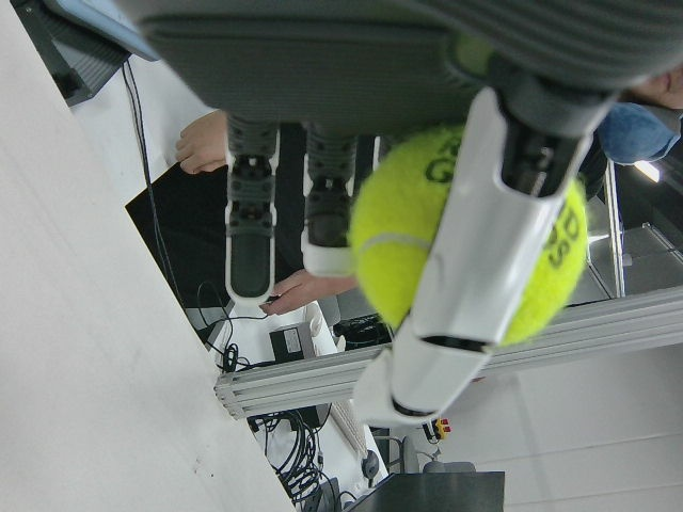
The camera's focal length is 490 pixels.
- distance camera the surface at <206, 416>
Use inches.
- ~26.7 inches
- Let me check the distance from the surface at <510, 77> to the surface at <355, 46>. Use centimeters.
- ~2.5 centimeters
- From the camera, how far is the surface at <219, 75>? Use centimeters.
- ~8.6 centimeters
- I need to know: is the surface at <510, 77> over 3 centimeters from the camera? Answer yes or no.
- yes
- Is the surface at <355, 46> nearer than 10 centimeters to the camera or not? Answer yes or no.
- yes
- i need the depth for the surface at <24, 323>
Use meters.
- ~0.442 meters
